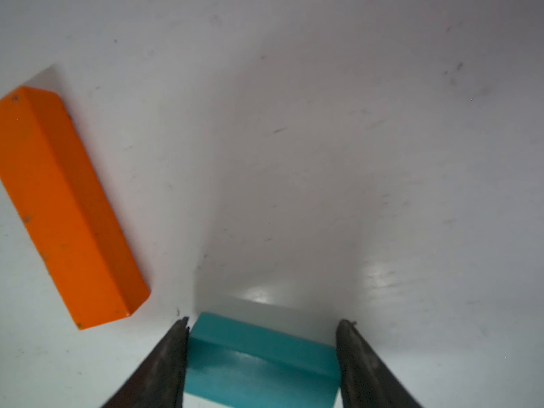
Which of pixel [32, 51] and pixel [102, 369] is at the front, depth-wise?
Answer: pixel [32, 51]
